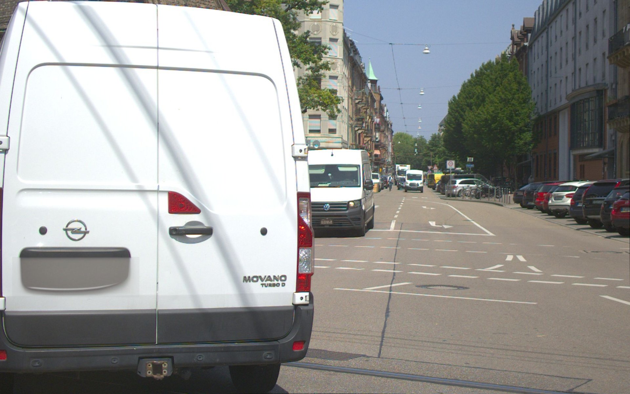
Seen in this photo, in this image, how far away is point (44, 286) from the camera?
6258 millimetres

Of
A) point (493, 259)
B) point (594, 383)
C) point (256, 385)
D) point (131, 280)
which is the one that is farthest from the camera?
point (493, 259)

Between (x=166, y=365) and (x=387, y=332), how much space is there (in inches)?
194

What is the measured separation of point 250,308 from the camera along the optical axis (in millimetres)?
6545

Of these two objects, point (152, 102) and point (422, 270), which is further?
point (422, 270)

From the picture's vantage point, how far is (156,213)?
6.40 meters

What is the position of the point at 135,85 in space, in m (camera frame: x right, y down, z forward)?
(-1.01, -0.60, 6.38)

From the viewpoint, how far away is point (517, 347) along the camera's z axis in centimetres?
1025

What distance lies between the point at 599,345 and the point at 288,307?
4808 mm

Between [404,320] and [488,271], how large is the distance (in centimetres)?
814

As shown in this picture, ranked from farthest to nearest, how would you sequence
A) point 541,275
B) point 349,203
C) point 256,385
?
point 349,203, point 541,275, point 256,385

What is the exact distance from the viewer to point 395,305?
13558 millimetres

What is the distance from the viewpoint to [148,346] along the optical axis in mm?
6301

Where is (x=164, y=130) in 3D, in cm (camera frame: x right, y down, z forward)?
(-85, -36, 642)

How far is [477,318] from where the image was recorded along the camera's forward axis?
41.0 ft

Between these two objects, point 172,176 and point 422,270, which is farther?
point 422,270

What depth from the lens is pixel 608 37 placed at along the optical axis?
3063 inches

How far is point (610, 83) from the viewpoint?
72.9 m

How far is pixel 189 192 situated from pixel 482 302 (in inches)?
331

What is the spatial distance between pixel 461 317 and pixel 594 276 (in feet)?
25.5

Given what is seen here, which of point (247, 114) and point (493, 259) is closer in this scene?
point (247, 114)

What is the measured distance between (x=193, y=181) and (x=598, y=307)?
8.90 m

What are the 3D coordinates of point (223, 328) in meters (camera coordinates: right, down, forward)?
(-0.51, 0.78, 6.48)
